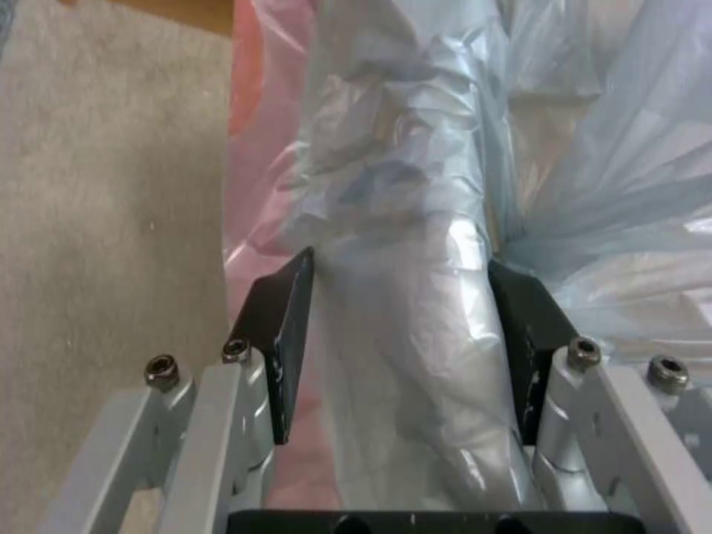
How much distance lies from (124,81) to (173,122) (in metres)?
0.052

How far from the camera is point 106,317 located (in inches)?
11.61

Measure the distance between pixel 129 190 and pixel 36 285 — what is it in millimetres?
89

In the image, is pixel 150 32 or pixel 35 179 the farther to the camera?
pixel 150 32

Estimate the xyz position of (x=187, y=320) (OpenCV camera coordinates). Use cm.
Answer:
(-14.7, 3.4, 31.4)

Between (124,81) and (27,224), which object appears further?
(124,81)

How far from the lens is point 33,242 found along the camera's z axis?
0.953 feet

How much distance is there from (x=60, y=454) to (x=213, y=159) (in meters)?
0.218

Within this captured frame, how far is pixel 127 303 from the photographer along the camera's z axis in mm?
302

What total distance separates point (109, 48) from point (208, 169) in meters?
0.128

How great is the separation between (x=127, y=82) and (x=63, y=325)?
0.178 metres

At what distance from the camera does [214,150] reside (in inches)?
14.00

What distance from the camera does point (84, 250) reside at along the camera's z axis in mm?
301

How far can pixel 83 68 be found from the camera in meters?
0.333

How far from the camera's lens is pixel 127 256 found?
1.017 feet

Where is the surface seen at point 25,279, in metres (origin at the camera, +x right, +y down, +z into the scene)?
(-0.261, 0.007, 0.283)

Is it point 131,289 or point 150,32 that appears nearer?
point 131,289

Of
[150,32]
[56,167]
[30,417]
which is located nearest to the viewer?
[30,417]

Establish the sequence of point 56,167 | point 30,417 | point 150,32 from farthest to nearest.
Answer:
1. point 150,32
2. point 56,167
3. point 30,417

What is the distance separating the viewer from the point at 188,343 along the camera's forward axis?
0.310 metres

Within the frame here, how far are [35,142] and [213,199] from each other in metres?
0.146

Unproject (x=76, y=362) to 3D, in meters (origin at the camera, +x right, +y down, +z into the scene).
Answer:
(-0.220, 0.055, 0.281)

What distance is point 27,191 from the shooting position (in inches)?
11.67
